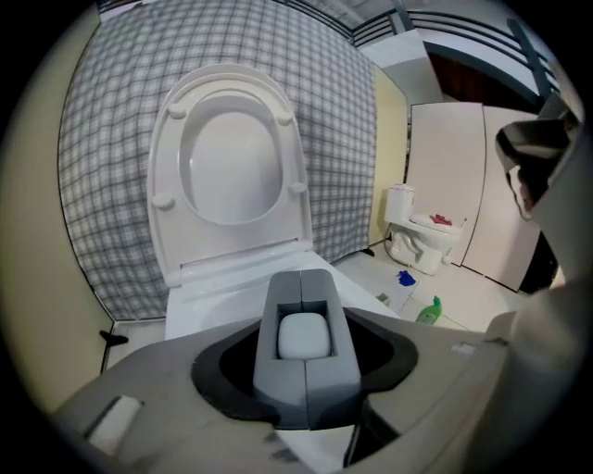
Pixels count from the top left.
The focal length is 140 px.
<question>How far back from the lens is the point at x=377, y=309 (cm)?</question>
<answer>21.2</answer>
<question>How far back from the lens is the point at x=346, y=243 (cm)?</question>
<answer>103.0</answer>
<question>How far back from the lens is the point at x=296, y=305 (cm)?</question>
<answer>8.5</answer>
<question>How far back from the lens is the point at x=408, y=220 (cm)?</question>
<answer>92.7</answer>
